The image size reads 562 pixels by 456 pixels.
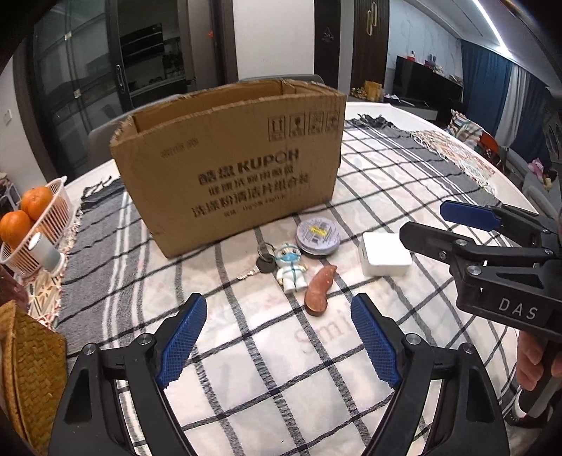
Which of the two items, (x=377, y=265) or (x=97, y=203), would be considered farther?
(x=97, y=203)

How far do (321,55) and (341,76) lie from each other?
56.5cm

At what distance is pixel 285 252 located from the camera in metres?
0.210

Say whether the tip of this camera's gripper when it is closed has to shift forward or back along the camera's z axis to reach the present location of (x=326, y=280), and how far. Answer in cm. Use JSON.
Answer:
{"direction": "forward", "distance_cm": 7.4}

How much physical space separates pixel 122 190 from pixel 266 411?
0.443 meters

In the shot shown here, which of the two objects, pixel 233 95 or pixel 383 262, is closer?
pixel 383 262

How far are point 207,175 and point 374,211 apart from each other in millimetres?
223

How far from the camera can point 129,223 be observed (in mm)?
281

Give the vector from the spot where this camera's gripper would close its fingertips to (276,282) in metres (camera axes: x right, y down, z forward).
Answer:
(-0.001, 0.009, 0.086)

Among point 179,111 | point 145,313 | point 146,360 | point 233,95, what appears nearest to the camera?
point 146,360

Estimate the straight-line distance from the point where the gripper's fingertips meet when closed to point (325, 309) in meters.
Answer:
0.085

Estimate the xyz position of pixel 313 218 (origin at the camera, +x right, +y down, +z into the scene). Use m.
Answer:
(0.040, -0.024, 0.248)

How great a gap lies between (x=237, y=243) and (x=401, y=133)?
0.566 meters

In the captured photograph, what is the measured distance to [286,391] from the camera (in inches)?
5.75

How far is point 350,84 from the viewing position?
2191mm

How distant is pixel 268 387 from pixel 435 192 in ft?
1.318

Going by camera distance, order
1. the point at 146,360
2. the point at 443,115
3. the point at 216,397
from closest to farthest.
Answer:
the point at 146,360 → the point at 216,397 → the point at 443,115

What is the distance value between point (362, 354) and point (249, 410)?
0.109m

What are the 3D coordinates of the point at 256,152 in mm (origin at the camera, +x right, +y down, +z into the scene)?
(-21, -80, 189)

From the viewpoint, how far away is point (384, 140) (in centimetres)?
45.3

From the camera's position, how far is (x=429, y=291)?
7.75 inches

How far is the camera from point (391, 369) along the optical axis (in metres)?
0.063

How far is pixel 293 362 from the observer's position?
16.3 centimetres

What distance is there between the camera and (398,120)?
0.595 m

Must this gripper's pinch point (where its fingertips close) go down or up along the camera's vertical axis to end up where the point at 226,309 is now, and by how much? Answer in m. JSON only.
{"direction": "down", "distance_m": 0.034}

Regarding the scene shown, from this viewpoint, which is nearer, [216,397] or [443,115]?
[216,397]

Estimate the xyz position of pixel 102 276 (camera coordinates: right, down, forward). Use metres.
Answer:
(-0.238, 0.051, 0.217)
